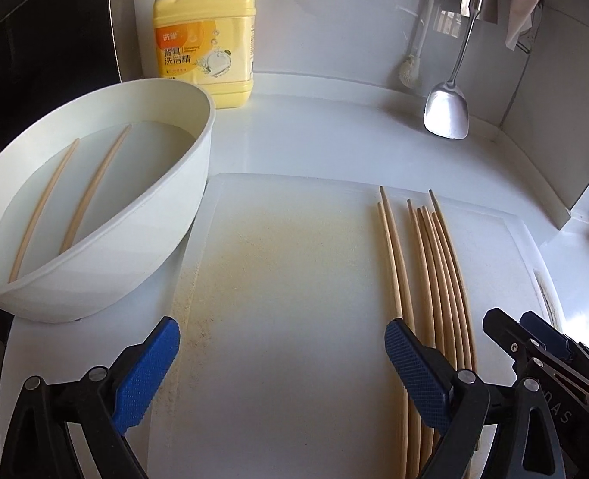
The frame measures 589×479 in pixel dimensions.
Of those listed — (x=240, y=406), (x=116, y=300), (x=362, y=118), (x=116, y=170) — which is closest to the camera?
(x=240, y=406)

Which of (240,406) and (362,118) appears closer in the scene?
(240,406)

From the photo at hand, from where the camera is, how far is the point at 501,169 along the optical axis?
14.36 inches

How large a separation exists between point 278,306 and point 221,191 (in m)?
0.12

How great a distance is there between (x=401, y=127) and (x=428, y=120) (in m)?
0.05

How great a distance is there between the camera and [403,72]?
0.36 meters

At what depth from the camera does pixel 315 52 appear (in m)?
0.35

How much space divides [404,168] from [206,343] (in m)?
0.28

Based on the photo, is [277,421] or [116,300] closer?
[277,421]

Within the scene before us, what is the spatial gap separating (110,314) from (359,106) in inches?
17.73

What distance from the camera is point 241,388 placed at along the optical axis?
0.13 metres

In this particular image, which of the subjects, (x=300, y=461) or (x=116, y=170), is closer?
(x=300, y=461)

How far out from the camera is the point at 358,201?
22.8cm

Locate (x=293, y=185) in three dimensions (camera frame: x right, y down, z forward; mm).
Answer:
(-1, -48, 232)

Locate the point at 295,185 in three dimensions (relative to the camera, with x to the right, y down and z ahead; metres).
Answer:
(0.001, -0.048, 0.233)

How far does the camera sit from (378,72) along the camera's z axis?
379 millimetres

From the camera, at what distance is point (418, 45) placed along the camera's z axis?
32.3 centimetres

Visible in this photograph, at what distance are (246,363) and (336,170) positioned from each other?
207mm

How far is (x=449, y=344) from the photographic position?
0.478 feet

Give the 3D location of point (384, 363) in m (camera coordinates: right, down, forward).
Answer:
(0.056, 0.075, 0.142)

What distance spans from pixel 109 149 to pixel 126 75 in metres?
0.18

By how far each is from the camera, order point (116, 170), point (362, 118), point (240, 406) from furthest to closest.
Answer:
point (362, 118) > point (116, 170) > point (240, 406)

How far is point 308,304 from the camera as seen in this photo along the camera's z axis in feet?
0.53
